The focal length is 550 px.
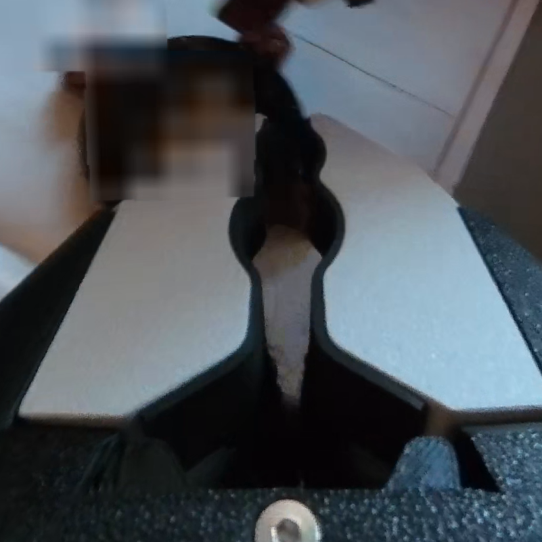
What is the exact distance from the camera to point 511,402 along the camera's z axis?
0.224 feet

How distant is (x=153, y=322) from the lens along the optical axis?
0.079m

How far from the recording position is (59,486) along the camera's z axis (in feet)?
0.211

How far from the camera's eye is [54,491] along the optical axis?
6.4 centimetres

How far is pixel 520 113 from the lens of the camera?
0.170 meters

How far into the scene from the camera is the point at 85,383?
2.86 inches

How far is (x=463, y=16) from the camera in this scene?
0.171 meters

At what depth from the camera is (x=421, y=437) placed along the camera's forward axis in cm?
6.5

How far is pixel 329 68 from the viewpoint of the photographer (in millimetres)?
165
